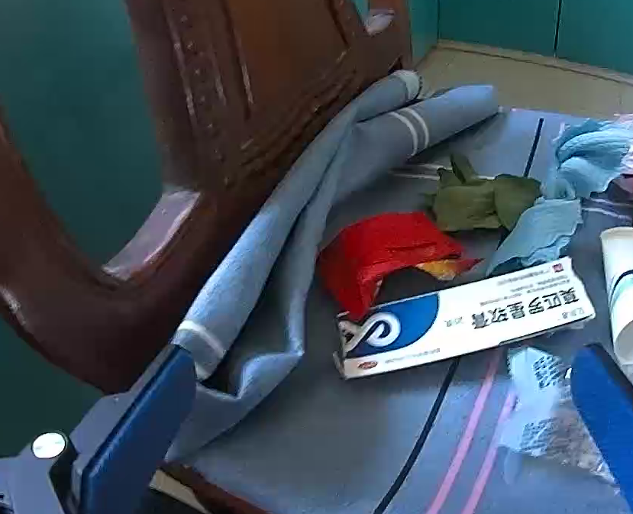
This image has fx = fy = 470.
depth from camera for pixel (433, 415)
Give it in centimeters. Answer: Close to 22.2 cm.
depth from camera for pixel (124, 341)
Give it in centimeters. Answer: Pixel (124, 341) sits about 18.9 cm away.
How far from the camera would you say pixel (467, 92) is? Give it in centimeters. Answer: 38.1 cm.
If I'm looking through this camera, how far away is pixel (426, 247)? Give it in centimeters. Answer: About 27.2 cm.
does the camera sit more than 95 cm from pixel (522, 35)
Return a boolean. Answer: true
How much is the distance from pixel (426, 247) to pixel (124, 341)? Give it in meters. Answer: ~0.175 m
